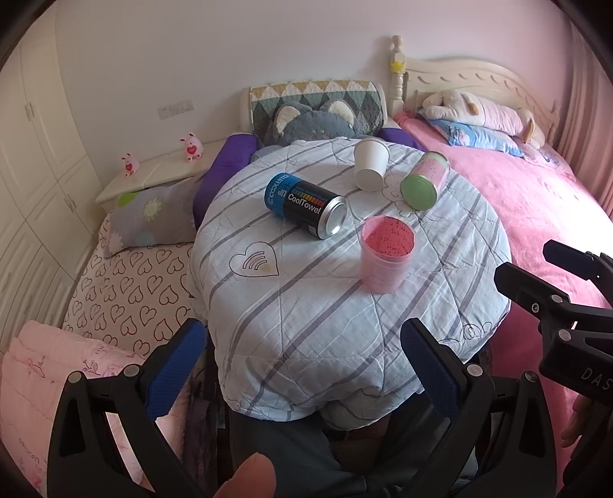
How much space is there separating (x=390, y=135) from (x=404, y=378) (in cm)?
104.2

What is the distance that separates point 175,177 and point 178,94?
1.865 feet

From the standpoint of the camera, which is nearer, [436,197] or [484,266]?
[484,266]

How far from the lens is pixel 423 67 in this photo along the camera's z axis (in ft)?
2.960

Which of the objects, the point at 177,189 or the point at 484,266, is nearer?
the point at 484,266

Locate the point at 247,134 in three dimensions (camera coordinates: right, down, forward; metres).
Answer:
(-0.266, -0.590, 1.056)

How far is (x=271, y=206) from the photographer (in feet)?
1.157

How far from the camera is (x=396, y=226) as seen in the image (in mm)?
246

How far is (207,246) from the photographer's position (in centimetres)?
34.4

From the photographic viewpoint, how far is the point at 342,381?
8.92 inches

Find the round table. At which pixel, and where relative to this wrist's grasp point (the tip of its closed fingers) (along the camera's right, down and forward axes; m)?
(307, 307), offset (0.007, 0.027, 0.132)

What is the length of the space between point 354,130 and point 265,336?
1040 millimetres

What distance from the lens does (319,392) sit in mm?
255

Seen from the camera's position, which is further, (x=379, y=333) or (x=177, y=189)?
(x=177, y=189)

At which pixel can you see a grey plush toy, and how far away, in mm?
[310,123], 942 mm

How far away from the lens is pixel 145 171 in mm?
1205

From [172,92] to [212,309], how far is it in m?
1.442

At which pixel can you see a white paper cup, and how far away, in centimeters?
(370,164), 38.0 centimeters

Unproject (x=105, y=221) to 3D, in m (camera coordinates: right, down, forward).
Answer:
(-1.224, -0.190, 1.096)

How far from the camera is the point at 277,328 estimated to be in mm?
251

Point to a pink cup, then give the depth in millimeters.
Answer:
[386, 256], 223 millimeters
